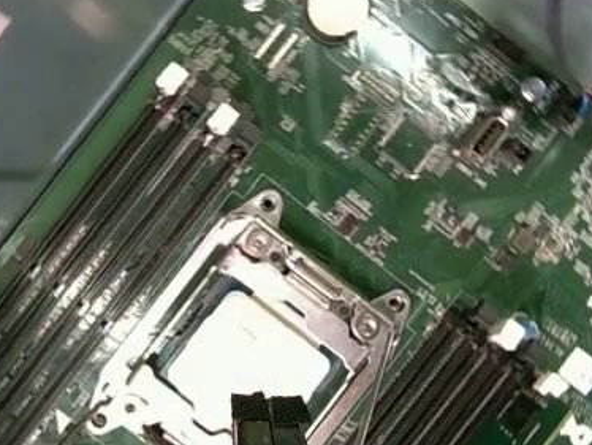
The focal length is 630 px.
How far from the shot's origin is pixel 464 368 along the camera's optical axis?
0.222 m

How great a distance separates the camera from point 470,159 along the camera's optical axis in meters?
0.222

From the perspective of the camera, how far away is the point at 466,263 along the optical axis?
225 mm

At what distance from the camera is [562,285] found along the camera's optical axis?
0.752 feet

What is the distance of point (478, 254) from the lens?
0.738ft

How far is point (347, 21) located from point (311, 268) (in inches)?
3.28

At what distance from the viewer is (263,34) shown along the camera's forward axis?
21.1 centimetres

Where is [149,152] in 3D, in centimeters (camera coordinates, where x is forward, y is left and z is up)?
(20.5, 4.9, 2.3)

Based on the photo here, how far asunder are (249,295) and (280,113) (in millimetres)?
63

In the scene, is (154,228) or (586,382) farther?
(586,382)

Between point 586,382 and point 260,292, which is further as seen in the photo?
point 586,382

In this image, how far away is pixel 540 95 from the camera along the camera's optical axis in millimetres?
223

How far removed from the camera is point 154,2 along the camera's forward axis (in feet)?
0.589

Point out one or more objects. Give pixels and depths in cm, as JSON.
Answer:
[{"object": "cpu cover", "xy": [360, 331], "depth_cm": 21.4}]

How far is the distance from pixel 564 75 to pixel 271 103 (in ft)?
0.363

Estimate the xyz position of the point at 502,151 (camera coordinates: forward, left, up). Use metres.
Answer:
(0.219, -0.070, 0.025)

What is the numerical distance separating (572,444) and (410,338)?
6.8 centimetres
